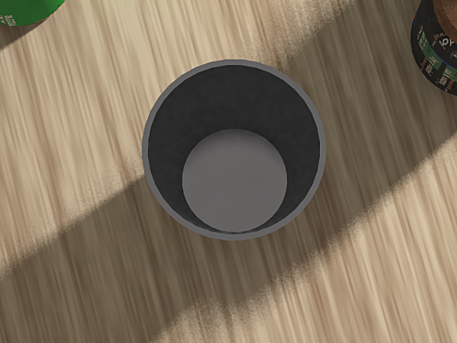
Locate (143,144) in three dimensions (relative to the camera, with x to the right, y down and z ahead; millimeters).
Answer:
(-42, -13, 777)

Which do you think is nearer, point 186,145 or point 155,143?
point 155,143

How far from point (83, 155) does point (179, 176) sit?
0.185 ft

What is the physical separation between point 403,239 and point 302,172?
0.08 meters

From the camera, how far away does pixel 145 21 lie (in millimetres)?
885

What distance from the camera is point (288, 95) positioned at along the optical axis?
0.79 m

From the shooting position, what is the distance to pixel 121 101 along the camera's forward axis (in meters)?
0.88

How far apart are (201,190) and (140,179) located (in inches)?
1.36

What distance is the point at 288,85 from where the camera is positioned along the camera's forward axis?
0.78 m

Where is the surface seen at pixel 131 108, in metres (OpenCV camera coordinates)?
(-0.054, -0.034, 0.877)

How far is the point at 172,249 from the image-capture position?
0.86 m

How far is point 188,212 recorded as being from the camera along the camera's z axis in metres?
0.84

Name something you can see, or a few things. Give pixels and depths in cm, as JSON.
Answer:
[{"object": "cup", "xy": [233, 149], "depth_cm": 86.8}]

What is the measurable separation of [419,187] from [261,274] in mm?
99

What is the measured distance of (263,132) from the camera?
0.86 metres

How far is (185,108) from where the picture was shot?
814 millimetres

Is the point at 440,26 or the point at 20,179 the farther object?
the point at 20,179

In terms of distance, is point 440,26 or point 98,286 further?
point 98,286
